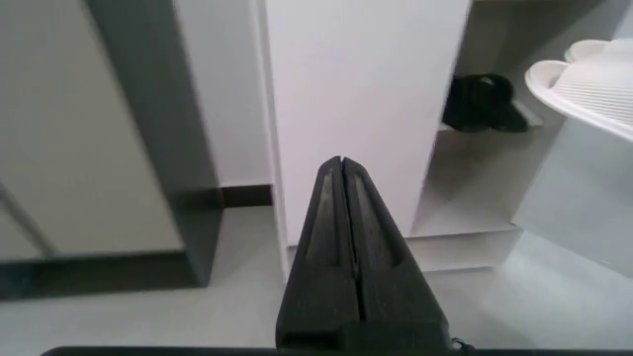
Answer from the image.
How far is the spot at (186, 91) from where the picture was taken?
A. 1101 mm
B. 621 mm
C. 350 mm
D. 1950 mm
B
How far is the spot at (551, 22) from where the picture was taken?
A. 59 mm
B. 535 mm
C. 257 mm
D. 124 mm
B
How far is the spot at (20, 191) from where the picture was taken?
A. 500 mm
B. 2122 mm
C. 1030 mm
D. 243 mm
A
